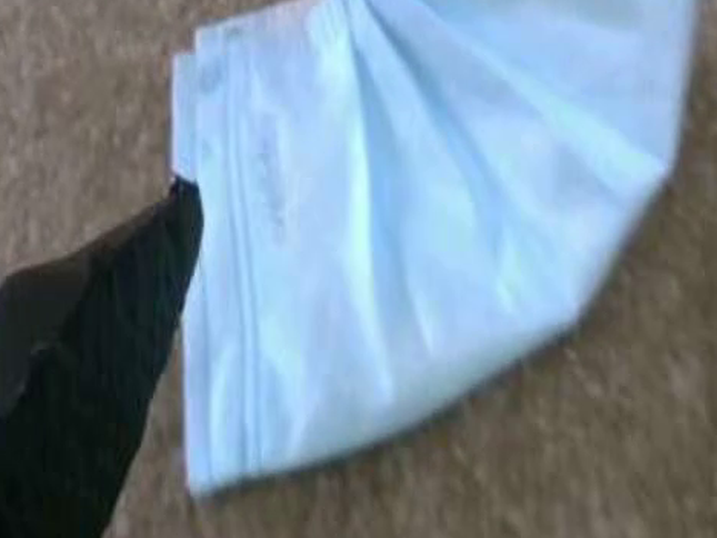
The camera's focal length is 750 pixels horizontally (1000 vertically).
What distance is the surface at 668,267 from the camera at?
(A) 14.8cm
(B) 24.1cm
(A)

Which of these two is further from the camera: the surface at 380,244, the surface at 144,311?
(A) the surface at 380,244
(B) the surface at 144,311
(A)

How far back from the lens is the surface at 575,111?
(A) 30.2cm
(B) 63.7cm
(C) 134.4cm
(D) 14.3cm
(D)

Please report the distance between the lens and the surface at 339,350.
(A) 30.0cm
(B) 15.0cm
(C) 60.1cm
(B)

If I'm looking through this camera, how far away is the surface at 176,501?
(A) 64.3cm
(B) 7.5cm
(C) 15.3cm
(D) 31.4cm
(C)

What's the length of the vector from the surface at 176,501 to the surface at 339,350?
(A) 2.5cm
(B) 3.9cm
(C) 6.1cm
(B)

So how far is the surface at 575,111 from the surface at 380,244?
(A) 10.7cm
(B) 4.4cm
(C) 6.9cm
(B)

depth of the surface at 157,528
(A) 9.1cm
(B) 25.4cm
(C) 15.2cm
(C)

